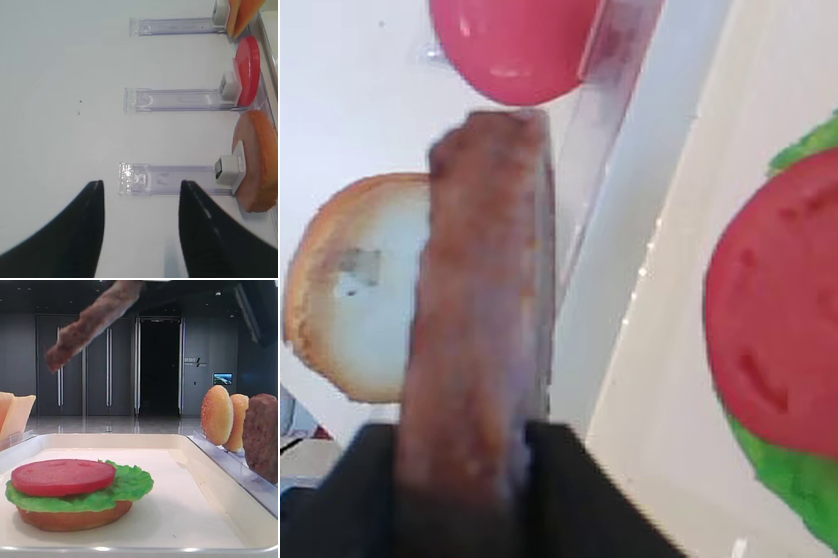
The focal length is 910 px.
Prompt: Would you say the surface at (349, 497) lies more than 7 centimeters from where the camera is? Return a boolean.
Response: True

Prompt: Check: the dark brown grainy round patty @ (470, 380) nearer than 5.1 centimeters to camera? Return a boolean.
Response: False

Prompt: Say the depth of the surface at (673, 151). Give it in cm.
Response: 33.0 centimeters.

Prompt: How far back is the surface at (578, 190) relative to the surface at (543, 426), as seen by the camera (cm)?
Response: About 25.5 centimeters.

